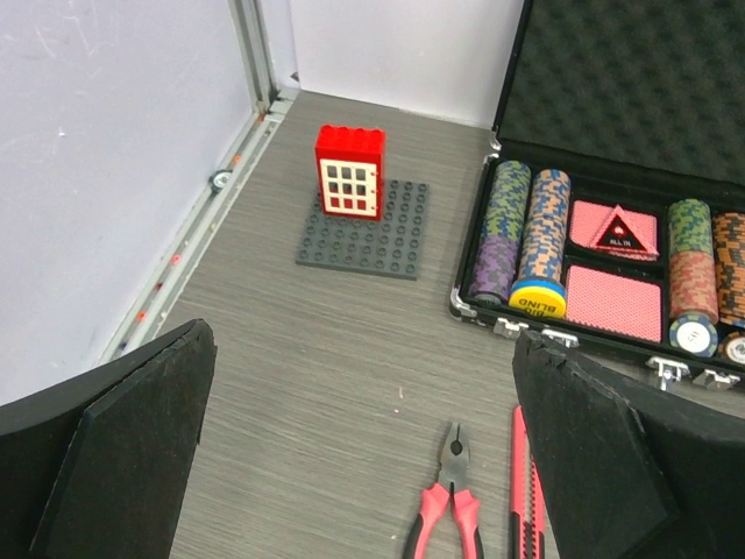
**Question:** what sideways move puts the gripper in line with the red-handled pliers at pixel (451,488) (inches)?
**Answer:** right: 2.6

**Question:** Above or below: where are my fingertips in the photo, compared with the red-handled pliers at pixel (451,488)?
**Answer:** above

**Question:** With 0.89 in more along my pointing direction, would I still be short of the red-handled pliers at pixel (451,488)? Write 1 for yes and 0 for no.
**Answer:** 1

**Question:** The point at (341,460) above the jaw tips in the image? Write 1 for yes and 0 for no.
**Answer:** 0

